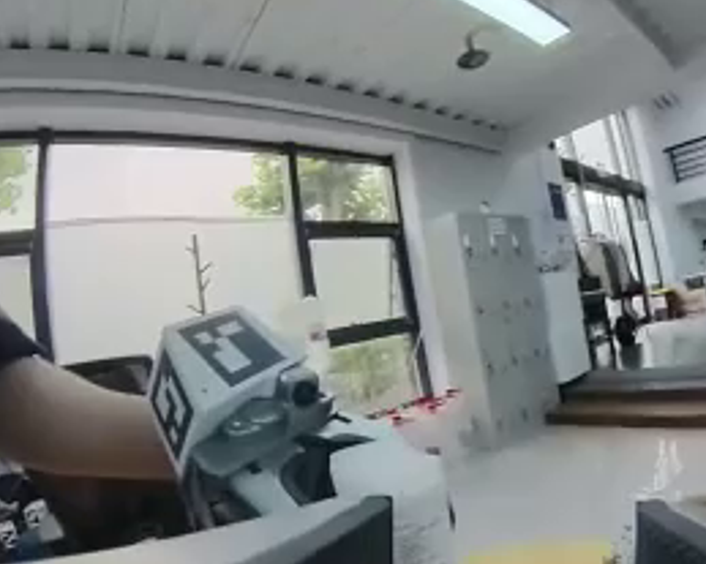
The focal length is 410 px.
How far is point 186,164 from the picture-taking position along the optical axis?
3.010 metres

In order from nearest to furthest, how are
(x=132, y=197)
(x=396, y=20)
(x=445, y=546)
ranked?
(x=445, y=546) → (x=396, y=20) → (x=132, y=197)

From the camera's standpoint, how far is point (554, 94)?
3.305 meters

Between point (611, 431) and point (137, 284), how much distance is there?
3.412 metres

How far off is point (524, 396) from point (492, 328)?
66.7cm

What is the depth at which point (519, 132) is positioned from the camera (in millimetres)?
3843

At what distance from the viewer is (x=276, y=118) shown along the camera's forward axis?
302.9 cm

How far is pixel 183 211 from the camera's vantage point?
9.714 ft

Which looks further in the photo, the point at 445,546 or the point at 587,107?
the point at 587,107

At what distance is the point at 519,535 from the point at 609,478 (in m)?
0.684

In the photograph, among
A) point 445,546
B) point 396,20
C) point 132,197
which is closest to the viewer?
point 445,546

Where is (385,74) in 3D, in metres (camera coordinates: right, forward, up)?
(0.176, 3.030, 1.574)

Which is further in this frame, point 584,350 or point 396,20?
point 584,350

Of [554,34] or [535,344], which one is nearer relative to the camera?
[554,34]

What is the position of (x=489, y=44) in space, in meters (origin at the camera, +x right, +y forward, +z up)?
(0.867, 2.643, 1.729)

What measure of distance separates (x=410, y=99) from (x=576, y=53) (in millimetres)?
1432

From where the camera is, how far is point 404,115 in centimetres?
346.4

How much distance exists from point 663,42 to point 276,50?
280.3 cm

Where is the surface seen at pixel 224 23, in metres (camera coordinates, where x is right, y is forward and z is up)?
(-0.826, 2.321, 1.482)

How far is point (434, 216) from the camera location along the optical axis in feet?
11.726

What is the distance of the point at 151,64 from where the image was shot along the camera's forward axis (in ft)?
8.284

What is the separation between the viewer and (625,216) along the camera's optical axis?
4.607 m

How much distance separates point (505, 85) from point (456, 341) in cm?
223.5
